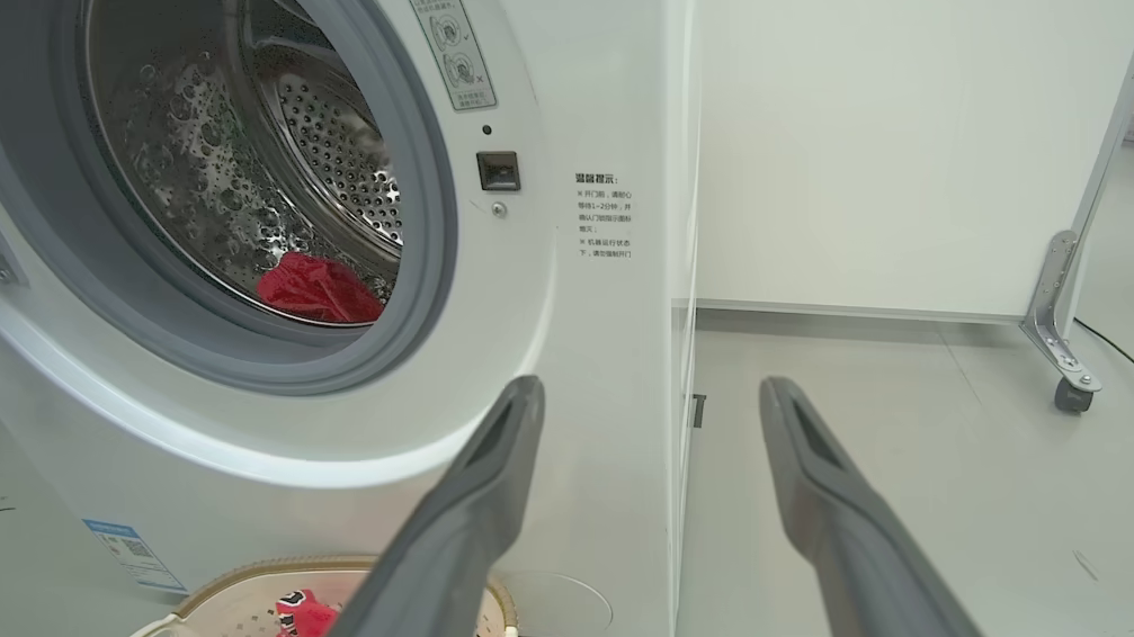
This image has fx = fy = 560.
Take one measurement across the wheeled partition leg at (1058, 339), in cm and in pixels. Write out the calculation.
Actual span ≈ 23.7 cm
Opposite edges: (1046, 256), (1069, 411)
Apparent span = √((1069 - 1046)² + (411 - 256)²) = 157 px
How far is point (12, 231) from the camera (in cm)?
34.9
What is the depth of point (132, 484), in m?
0.448
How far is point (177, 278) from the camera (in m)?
0.419
